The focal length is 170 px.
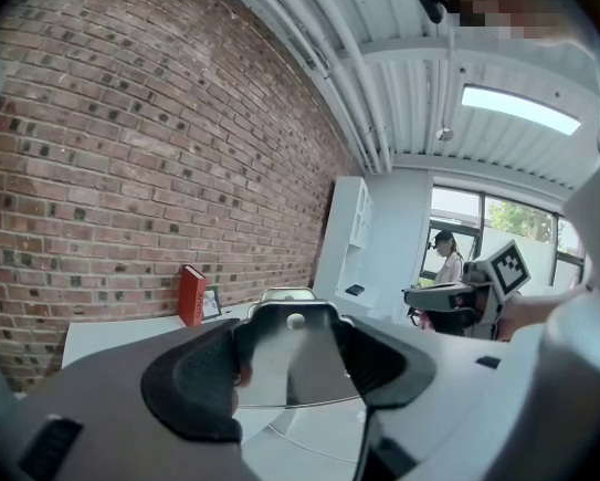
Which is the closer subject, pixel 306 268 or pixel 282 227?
pixel 282 227

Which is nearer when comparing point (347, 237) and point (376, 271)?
point (347, 237)

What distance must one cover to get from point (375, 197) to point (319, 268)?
1.699 m

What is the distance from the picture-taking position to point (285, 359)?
77 millimetres

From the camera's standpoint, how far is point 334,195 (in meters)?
1.597

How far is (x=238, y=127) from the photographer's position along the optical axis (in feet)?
2.311

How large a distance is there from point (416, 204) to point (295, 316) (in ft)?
9.578

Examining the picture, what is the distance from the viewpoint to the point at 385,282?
94.00 inches

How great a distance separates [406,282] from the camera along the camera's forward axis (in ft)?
7.423

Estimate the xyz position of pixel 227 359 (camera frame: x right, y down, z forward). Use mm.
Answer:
(-38, 63, 71)

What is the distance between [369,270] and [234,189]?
2.342 meters

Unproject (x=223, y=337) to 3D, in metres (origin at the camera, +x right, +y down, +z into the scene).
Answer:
(-0.038, 0.050, 0.073)

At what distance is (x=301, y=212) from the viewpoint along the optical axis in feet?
4.316

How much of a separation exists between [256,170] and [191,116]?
430 millimetres

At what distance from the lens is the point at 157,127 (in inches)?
16.60

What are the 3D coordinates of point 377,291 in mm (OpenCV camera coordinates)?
(990, 648, 1978)

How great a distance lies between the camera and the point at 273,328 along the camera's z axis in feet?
0.287

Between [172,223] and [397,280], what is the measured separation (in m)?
2.739

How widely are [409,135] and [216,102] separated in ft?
8.199

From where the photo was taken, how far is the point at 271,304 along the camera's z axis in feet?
0.307

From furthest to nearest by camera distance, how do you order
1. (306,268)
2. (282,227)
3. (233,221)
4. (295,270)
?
(306,268)
(295,270)
(282,227)
(233,221)

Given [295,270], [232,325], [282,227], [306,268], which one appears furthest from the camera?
[306,268]

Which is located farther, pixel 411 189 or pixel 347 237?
pixel 411 189
